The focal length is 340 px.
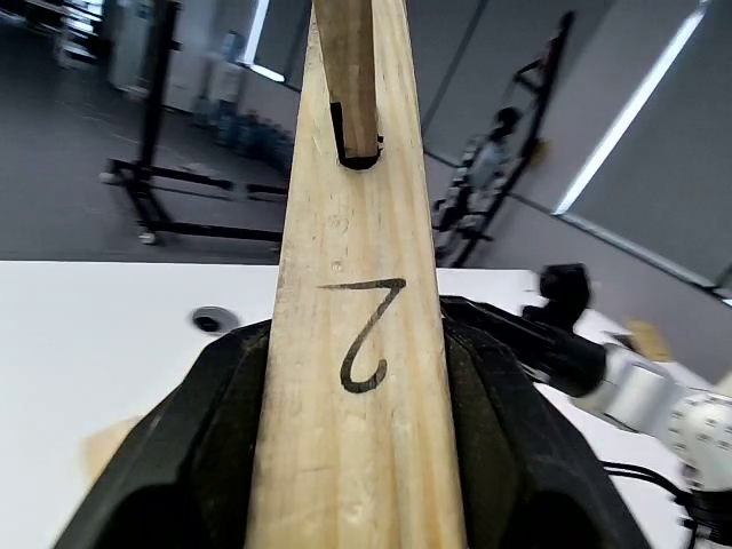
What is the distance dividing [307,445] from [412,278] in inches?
1.74

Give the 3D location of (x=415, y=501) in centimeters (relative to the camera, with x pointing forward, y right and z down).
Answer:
(6.3, 0.9, 3.7)

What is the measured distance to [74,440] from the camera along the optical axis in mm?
246

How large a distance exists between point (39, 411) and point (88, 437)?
0.042 meters

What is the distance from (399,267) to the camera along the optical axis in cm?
8.7

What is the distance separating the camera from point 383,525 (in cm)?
6.2

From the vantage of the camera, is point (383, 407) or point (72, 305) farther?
point (72, 305)

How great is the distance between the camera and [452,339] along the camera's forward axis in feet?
0.259

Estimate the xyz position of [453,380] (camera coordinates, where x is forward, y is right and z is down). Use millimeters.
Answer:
(75, 19, 18)

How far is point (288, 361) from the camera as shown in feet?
0.250

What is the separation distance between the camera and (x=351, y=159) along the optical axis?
10.0 cm

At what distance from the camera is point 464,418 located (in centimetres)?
6.9

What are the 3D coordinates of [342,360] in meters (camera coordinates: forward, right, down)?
(0.075, -0.005, 0.013)

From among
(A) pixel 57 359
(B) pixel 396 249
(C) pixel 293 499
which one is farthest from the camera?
(A) pixel 57 359

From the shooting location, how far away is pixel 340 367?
0.075m

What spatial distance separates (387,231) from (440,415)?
48mm

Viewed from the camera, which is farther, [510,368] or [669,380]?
[669,380]

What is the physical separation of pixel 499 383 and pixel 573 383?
0.853 ft

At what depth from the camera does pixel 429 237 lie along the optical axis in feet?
0.300

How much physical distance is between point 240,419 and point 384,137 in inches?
3.45

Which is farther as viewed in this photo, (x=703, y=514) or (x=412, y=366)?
(x=703, y=514)

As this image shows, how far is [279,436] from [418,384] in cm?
3.0

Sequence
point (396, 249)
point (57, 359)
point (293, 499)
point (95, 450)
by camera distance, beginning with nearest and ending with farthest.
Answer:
point (293, 499)
point (396, 249)
point (95, 450)
point (57, 359)
